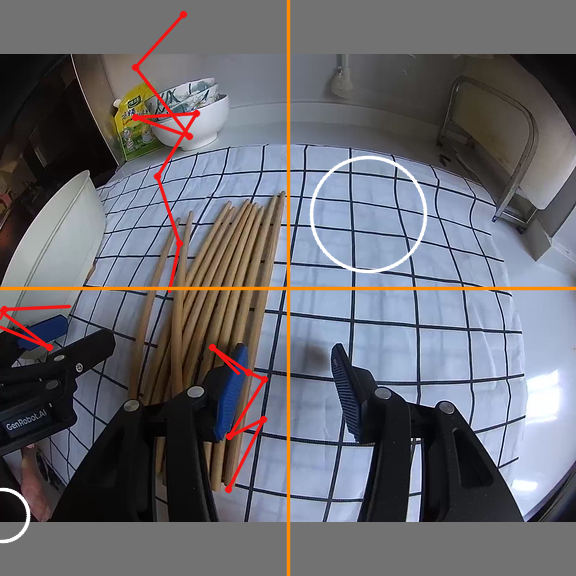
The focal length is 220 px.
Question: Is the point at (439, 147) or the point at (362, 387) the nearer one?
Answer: point at (362, 387)

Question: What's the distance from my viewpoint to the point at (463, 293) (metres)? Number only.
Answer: 0.137

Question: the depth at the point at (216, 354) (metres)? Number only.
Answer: 0.129

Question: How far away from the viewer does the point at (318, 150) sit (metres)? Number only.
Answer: 0.192

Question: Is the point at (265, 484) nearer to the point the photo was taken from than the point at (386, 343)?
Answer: Yep

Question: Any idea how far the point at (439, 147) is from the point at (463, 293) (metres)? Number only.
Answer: 0.329

